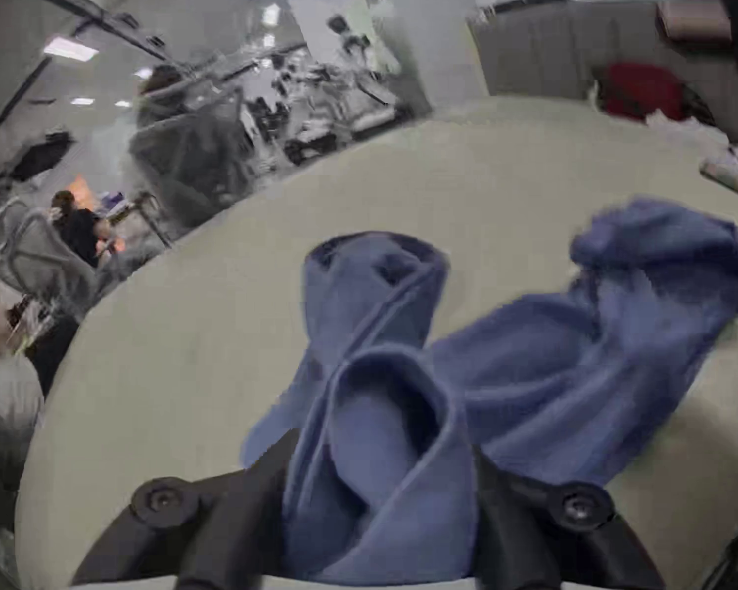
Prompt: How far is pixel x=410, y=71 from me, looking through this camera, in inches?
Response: About 96.7 in from the camera.

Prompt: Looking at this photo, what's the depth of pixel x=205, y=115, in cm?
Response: Roughly 76.3 cm.

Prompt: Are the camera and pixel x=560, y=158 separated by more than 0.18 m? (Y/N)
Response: Y

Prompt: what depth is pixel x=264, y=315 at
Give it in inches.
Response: 13.0 in from the camera.

